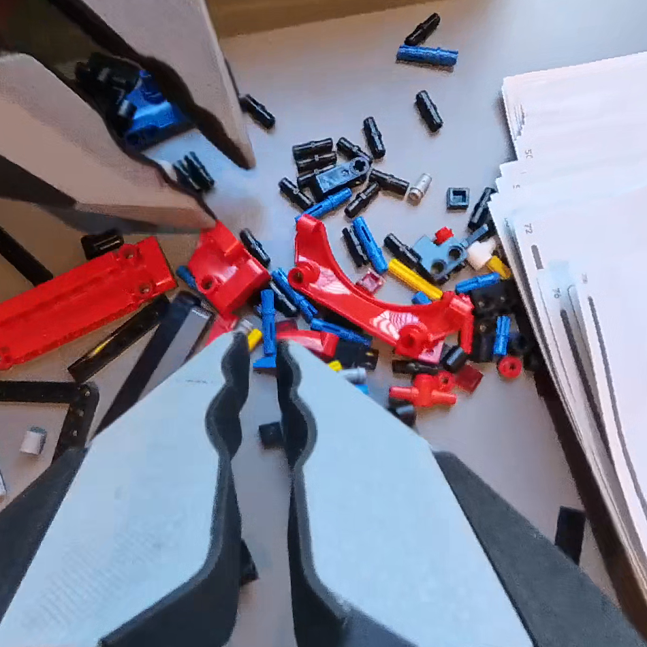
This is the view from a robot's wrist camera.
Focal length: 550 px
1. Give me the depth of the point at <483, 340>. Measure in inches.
About 8.2 inches.
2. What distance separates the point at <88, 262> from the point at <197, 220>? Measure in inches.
My estimate is 2.2 inches.
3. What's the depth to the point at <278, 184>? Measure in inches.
Maybe 9.0 inches.
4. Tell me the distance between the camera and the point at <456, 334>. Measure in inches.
It's about 8.5 inches away.
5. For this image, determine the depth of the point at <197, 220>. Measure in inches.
Roughly 7.9 inches from the viewpoint.
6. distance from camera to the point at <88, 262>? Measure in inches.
It's 8.7 inches away.
